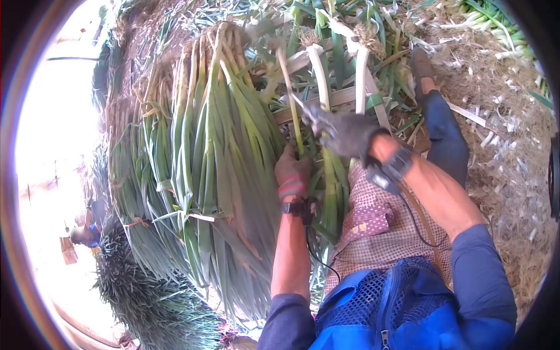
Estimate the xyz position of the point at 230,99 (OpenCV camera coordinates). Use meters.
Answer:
(-0.161, -0.201, 0.413)

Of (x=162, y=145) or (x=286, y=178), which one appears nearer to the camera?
(x=286, y=178)

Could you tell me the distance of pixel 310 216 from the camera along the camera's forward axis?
414 millimetres

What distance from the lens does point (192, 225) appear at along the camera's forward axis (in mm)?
364

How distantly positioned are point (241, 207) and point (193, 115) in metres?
0.272

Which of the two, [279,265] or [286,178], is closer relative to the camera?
[279,265]

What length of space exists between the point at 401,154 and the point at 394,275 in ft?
0.622

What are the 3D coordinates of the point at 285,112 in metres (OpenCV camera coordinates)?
(-0.019, -0.179, 0.469)

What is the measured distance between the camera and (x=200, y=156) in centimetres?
35.9

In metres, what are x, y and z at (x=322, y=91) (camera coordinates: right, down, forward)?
(0.079, -0.220, 0.415)

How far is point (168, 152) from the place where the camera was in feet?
1.496

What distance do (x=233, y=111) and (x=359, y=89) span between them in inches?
11.98

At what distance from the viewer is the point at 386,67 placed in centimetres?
56.0

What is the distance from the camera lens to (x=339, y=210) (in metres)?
0.467

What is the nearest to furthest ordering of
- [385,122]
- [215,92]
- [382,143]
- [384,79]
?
[382,143] → [215,92] → [385,122] → [384,79]

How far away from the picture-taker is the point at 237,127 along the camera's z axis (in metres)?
0.416

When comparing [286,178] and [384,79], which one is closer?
[286,178]

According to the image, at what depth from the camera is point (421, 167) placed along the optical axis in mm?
220

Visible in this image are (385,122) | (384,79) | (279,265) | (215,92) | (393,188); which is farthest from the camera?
(384,79)

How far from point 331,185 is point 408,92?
1.712 feet

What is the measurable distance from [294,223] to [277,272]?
0.108 metres

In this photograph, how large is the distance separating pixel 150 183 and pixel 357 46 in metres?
0.735

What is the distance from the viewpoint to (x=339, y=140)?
296 millimetres
